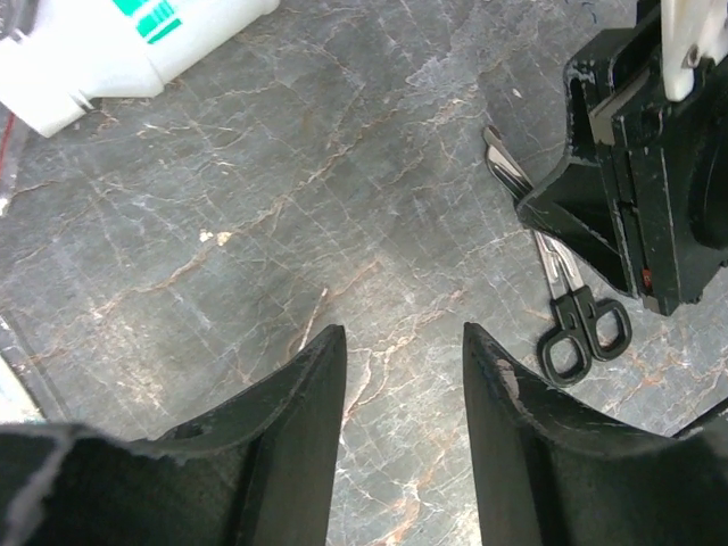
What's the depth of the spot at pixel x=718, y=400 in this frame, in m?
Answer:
Around 0.294 m
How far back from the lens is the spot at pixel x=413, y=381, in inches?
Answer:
Around 9.4 in
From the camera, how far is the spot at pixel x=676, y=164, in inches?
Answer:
Around 5.1 in
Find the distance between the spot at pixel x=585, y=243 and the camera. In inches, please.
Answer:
Around 8.3 in
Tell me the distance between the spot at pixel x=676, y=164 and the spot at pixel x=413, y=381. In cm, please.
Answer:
Around 15.2 cm
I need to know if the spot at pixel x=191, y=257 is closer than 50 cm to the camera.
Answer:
Yes
